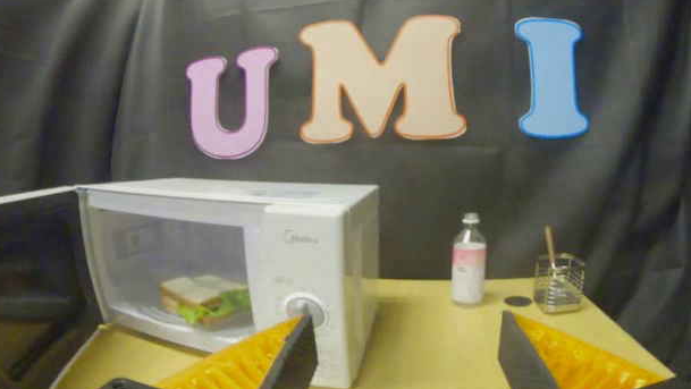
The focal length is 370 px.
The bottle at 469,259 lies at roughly 60cm from the camera.
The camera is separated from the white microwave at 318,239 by 34cm.
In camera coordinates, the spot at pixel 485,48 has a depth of 68cm.
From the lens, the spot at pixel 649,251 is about 64cm away.
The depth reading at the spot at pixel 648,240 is 64cm.
